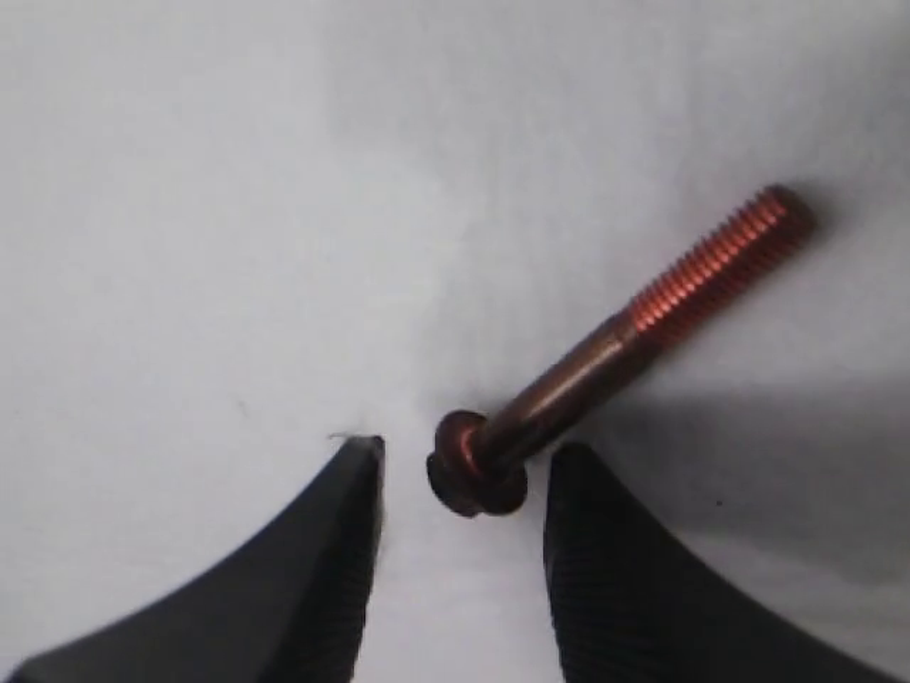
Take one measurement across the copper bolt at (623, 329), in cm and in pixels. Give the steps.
Actual span ≈ 7.6 cm
Endpoints: (441, 499), (777, 187)
Span in pixels = sqrt((777 - 441)^2 + (499 - 187)^2) = 459 px
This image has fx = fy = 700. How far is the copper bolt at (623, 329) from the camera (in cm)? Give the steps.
Distance from the camera = focal length * actual span / span in pixels = 700 * 7.6 / 459 = 11.6 cm
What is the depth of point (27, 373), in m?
0.233
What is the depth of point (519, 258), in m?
0.125
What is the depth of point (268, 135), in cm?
15.0
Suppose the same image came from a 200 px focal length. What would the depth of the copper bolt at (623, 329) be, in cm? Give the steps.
Distance from the camera = focal length * actual span / span in pixels = 200 * 7.6 / 459 = 3.3 cm
